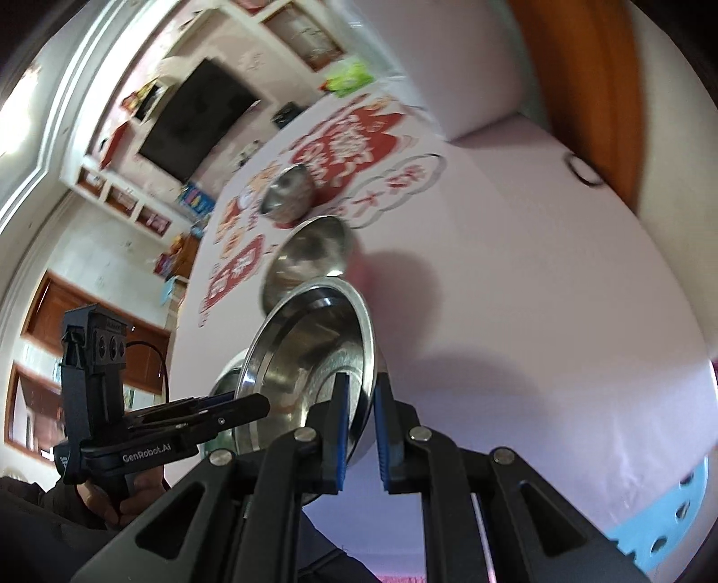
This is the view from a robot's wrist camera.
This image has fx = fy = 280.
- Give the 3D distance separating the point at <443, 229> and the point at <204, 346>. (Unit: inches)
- approx. 18.5 in
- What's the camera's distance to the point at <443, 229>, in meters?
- approx. 0.256 m
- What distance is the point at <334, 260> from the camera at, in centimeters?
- approx. 27.4 cm
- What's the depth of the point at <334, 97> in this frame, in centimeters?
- approx. 68.8 cm
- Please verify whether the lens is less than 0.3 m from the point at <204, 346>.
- nope
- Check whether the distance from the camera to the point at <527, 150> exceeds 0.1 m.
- yep
